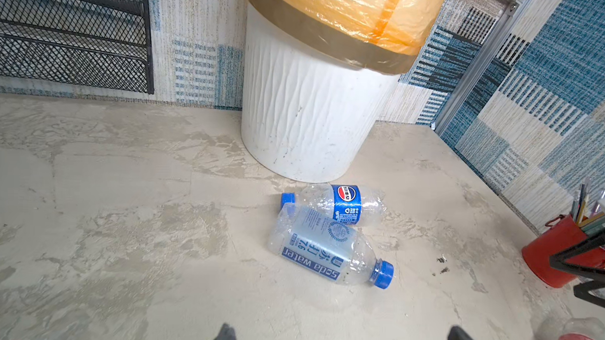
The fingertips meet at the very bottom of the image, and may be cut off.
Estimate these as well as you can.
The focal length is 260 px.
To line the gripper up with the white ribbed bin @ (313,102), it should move 1.3 inches to the left and 1.1 inches up.
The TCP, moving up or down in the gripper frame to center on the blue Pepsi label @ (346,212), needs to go 4.2 inches down.
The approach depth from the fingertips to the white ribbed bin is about 11.7 inches.
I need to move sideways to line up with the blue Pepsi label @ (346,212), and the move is 0.4 inches to the right.
